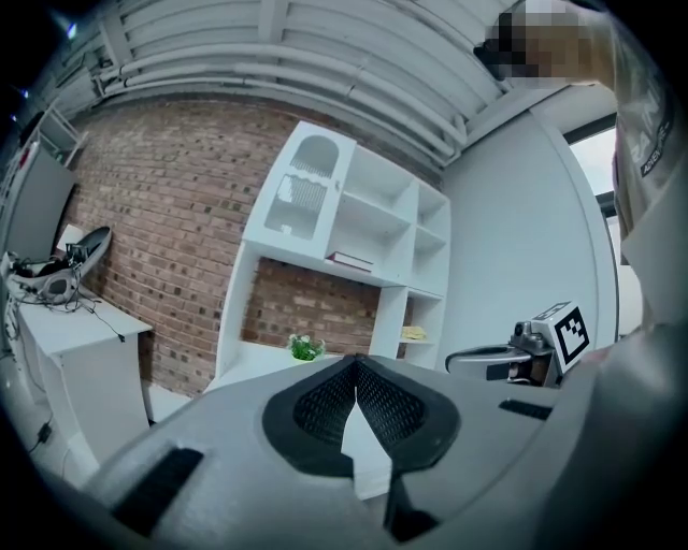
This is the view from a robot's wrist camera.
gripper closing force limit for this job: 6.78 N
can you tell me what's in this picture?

a fisheye view over a grey gripper with black textured tips, facing a white shelf unit against a brick wall, with a small green plant, a white desk on the left and a person partly in view on the right.

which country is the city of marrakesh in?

morocco

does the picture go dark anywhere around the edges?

yes, the corners are black because of the wide round lens view.

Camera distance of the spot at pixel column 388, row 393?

2.9 in

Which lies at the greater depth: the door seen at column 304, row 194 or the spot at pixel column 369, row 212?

the spot at pixel column 369, row 212

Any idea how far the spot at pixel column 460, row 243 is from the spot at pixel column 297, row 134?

51.2 in

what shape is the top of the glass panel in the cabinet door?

it's rounded into an arch at the top.

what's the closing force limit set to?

6.78 N

